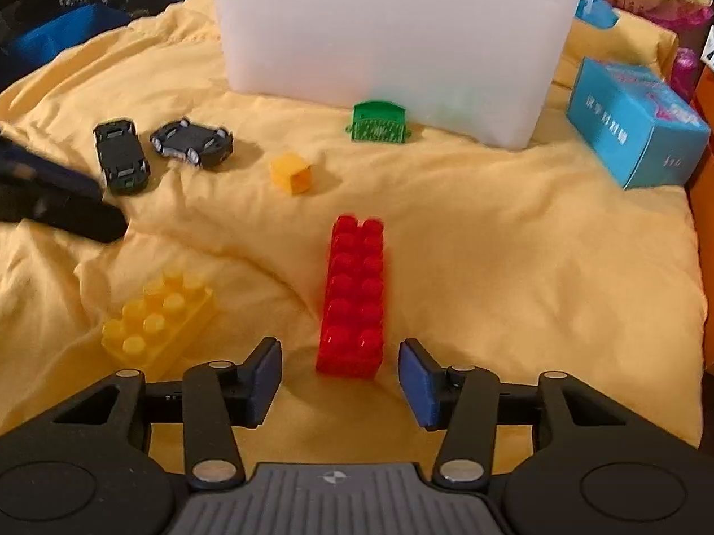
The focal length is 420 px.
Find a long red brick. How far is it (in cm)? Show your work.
Pixel: (355, 297)
Endpoints: (324, 293), (384, 301)
Size in pixels = sqrt((384 - 324)**2 + (301 - 293)**2) = 61 px
Physical size ~ 2.5 cm
Depth = focal length * physical size / size in pixels = 420 * 2.5 / 61 = 17.2 cm
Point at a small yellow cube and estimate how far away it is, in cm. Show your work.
Pixel: (293, 173)
Endpoints: (270, 173), (312, 173)
Size in pixels = 312 - 270 = 42 px
Physical size ~ 2.5 cm
Depth = focal length * physical size / size in pixels = 420 * 2.5 / 42 = 25.0 cm
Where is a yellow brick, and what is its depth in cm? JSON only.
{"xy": [157, 319], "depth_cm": 15.3}
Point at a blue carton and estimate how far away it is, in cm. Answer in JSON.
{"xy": [637, 128], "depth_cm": 23.9}
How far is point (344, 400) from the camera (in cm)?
15.8
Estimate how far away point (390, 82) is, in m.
0.270
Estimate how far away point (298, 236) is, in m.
0.215
